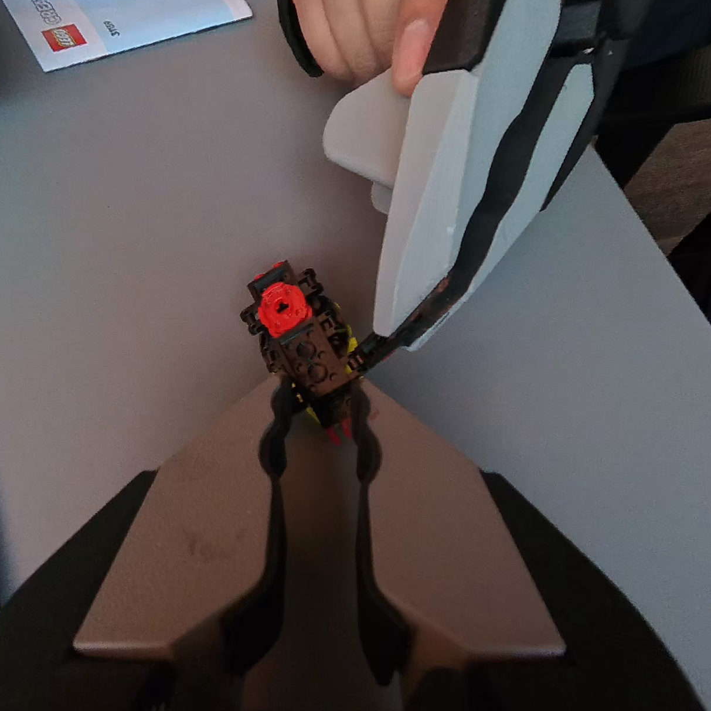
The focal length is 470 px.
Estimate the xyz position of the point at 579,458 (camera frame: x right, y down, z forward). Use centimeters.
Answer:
(8.2, 4.1, 17.6)

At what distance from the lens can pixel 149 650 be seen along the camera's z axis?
0.184 ft

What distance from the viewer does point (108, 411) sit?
0.155m

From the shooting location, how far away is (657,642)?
62 millimetres

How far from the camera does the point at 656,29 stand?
1.038ft

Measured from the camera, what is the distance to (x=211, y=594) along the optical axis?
64 millimetres

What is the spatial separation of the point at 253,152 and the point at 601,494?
0.199m

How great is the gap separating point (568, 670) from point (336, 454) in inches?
4.31

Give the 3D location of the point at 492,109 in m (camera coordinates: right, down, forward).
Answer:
(0.033, -0.059, 0.131)

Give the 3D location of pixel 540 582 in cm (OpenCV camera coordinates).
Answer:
(2.8, 3.6, 7.0)

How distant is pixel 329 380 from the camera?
0.144 m

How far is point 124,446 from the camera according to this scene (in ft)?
0.493

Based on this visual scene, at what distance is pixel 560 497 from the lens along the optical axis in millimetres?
168

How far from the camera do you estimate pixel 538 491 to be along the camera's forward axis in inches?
6.60
